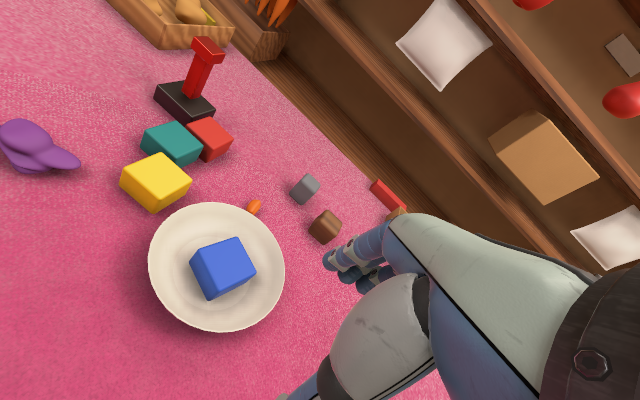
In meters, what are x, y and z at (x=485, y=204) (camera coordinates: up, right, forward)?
(-0.037, 1.347, 2.184)

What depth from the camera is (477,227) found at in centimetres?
230.2

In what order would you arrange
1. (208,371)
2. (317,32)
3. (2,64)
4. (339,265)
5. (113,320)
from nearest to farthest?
(339,265) < (113,320) < (208,371) < (2,64) < (317,32)

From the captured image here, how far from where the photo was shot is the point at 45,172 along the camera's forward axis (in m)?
0.466

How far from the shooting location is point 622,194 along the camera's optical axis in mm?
1838

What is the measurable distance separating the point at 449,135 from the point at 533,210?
1.059m

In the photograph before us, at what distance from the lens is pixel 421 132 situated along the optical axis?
2.082 metres

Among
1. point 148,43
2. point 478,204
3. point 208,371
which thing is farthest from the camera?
point 478,204

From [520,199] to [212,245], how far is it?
233.1 cm

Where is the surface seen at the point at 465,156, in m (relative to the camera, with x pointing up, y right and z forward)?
(0.260, 0.869, 1.603)

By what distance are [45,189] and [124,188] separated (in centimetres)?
10.8

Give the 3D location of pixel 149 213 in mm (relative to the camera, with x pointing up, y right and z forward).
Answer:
(-27, -341, 537)

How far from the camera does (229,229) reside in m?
0.605

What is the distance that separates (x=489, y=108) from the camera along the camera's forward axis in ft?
6.090

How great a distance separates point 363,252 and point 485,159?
2.272 meters

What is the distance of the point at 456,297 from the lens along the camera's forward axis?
5.9 cm

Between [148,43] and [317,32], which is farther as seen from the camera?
[317,32]

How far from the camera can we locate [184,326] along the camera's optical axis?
18.32 inches

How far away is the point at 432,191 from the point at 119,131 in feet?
7.198

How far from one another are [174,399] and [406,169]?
2.162 meters

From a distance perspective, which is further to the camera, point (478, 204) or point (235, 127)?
point (478, 204)

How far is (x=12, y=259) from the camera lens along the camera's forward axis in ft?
1.252

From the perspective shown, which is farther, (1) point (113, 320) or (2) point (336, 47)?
(2) point (336, 47)
